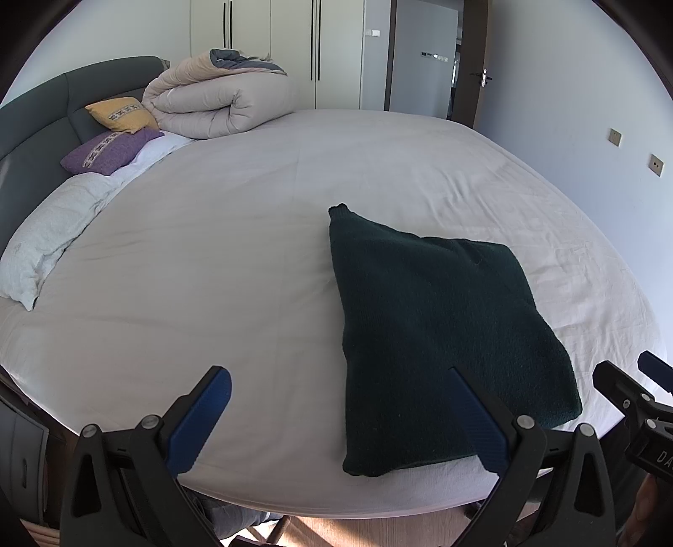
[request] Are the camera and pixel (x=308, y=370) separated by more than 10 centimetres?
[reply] yes
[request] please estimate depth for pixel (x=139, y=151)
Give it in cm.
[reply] I'd say 76.2 centimetres.
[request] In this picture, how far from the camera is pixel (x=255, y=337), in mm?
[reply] About 252 millimetres from the camera.
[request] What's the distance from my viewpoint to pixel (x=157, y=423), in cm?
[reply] Roughly 6.1 centimetres.
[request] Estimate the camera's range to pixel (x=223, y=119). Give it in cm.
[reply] 88.7 centimetres, roughly.
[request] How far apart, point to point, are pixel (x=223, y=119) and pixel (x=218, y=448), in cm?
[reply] roughly 121.5 centimetres
